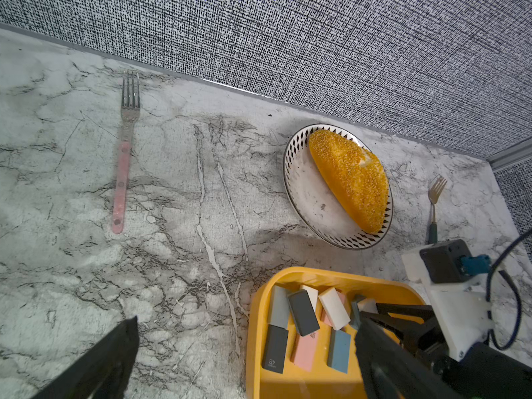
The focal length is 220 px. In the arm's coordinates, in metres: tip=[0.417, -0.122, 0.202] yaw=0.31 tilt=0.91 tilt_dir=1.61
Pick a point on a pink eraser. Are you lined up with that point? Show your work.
Pink eraser: at (302, 356)
Going straight down, the gripper lands at: (190, 312)
Error right in the image ≈ 0.136 m
Error up in the image ≈ -0.048 m
Image right, in the arm's axes = (cos(yaw), sin(yaw)) = (cos(0.31), sin(0.31)) = (0.952, 0.305)
Image up, in the arm's axes = (-sin(yaw), cos(yaw)) = (-0.305, 0.952)
Move = error right · image right + error up · image up = 0.136 · (0.952, 0.305) + (-0.048) · (-0.305, 0.952) = (0.144, -0.004) m
New position = tip + move = (0.417, -0.122) + (0.144, -0.004) = (0.561, -0.126) m
Distance to move = √(0.144² + (-0.004)²) = 0.144 m
Lined up (within 0.02 m)? 0.144 ≥ 0.02, so no
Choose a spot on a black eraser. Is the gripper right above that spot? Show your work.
Black eraser: at (305, 318)
Going straight down, the gripper lands at: (190, 312)
Error right in the image ≈ 0.131 m
Error up in the image ≈ -0.006 m
Image right, in the arm's axes = (cos(yaw), sin(yaw)) = (cos(0.31), sin(0.31)) = (0.952, 0.305)
Image up, in the arm's axes = (-sin(yaw), cos(yaw)) = (-0.305, 0.952)
Move = error right · image right + error up · image up = 0.131 · (0.952, 0.305) + (-0.006) · (-0.305, 0.952) = (0.127, 0.034) m
New position = tip + move = (0.417, -0.122) + (0.127, 0.034) = (0.544, -0.088) m
Distance to move = √(0.127² + 0.034²) = 0.131 m
Lined up (within 0.02 m)? 0.131 ≥ 0.02, so no
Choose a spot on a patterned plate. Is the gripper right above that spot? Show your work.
Patterned plate: at (318, 206)
Going straight down, the gripper lands at: (190, 312)
Error right in the image ≈ 0.187 m
Error up in the image ≈ 0.139 m
Image right, in the arm's axes = (cos(yaw), sin(yaw)) = (cos(0.31), sin(0.31)) = (0.952, 0.305)
Image up, in the arm's axes = (-sin(yaw), cos(yaw)) = (-0.305, 0.952)
Move = error right · image right + error up · image up = 0.187 · (0.952, 0.305) + 0.139 · (-0.305, 0.952) = (0.136, 0.189) m
New position = tip + move = (0.417, -0.122) + (0.136, 0.189) = (0.553, 0.067) m
Distance to move = √(0.136² + 0.189²) = 0.233 m
Lined up (within 0.02 m)? 0.233 ≥ 0.02, so no
